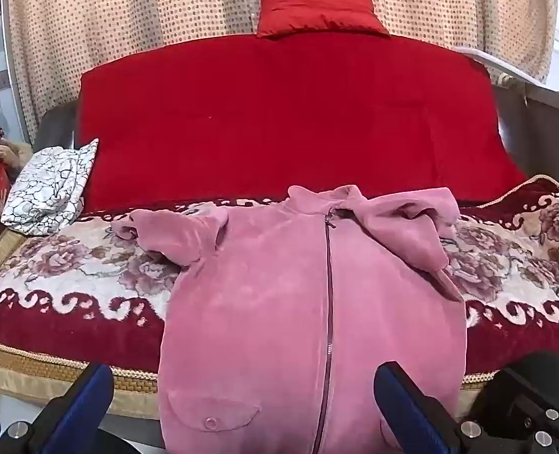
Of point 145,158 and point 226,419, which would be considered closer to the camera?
point 226,419

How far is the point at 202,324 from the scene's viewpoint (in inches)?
14.53

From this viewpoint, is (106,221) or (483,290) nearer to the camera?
(483,290)

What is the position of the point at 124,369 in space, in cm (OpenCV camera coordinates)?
(-21.1, 19.1, 34.9)

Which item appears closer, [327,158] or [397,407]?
[397,407]

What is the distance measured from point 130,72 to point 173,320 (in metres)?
0.865

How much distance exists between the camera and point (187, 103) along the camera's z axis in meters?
0.812

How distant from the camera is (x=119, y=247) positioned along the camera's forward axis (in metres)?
0.560

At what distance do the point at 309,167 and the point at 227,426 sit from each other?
24.43 inches

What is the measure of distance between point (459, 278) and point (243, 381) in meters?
0.371

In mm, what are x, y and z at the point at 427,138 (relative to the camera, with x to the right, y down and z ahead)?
(412, -257, 758)

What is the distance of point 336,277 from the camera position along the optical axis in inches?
16.48

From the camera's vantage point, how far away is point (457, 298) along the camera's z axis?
14.62 inches

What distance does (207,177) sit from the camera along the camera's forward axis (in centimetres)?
78.4

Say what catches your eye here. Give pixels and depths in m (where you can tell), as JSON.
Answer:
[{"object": "large pink zip-up fleece jacket", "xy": [268, 312], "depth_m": 0.384}, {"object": "white patterned cloth", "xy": [51, 192], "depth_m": 0.645}, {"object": "dotted curtain", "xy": [143, 7]}, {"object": "flowered blanket", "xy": [68, 277], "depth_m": 0.468}, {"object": "red cover", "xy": [293, 132], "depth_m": 0.793}]

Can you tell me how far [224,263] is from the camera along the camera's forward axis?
463 millimetres

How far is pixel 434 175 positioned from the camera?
73.9 centimetres

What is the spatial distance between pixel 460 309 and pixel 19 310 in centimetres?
73.3
